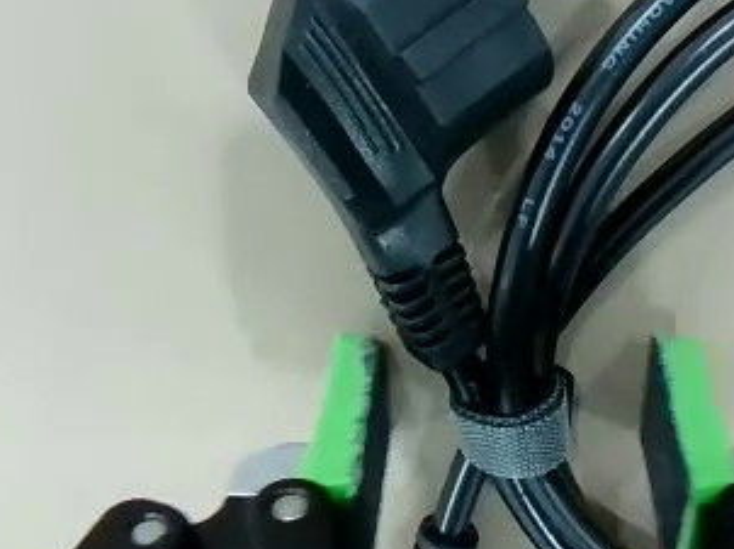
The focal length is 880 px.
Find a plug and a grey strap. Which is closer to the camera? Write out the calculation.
Plug: at (399, 64), depth ≈ 10.8 cm
Grey strap: at (506, 440), depth ≈ 13.5 cm
Depths: 10.8 < 13.5
Closer to the camera: plug
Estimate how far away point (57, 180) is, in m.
0.15
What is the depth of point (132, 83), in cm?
14.2
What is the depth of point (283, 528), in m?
0.10
